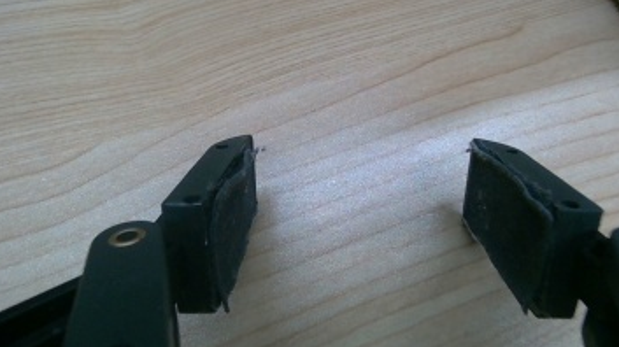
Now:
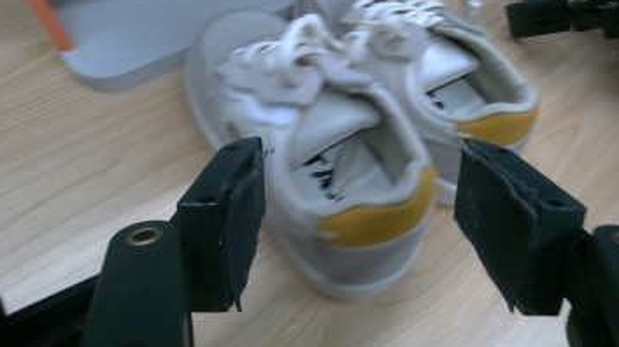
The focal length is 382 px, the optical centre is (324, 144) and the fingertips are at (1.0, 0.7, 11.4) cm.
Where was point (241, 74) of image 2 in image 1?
out of view
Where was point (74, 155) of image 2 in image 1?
[465, 13]
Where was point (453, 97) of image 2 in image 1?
out of view
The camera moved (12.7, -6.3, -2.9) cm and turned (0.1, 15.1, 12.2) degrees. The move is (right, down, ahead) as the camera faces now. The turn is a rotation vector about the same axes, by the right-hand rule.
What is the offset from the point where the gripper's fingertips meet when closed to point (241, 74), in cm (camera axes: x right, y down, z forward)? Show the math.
Match in image 1: out of view, so can't triangulate
Depth by eye: about 15.6 cm
Right of the camera = (x - centre x) * depth / focal length = (241 - 324) * 15.6 / 382 = -3.4 cm
Down from the camera = (y - centre y) * depth / focal length = (74 - 144) * 15.6 / 382 = -2.9 cm
From the fingertips = (right, down, depth) - fingertips = (-3.4, -2.9, 15.6) - (1.0, 0.7, 11.4) = (-4.4, -3.6, 4.2) cm
If I closed now, would that point be between the fingertips? no
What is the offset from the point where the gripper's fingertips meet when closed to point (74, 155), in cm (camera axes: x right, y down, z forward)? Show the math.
Match in image 1: (465, 13)
Lens distortion: small
With the camera's turn undone = (465, 13) rotated by (-0.1, -15.1, -12.2) degrees = (331, 5)
Shift in x = 331 - 74 = 257 px
Pixels from centre = 331 - 324 = 7 px
Depth = (focal length * move right - pixels from centre * move ahead) / shift = (382 * 12.7 - 7 * (-2.9)) / 257 = (4851.4 - (-20.3)) / 257 = 4871.7 / 257 = 19.0 cm
Right of the camera = (x - centre x) * depth / focal length = (74 - 324) * 19.0 / 382 = -12.4 cm
Down from the camera = (y - centre y) * depth / focal length = (155 - 144) * 19.0 / 382 = 0.5 cm
From the fingertips = (right, down, depth) - fingertips = (-12.4, 0.5, 19.0) - (1.0, 0.7, 11.4) = (-13.4, -0.2, 7.6) cm
If I closed now, would that point be between the fingertips? no
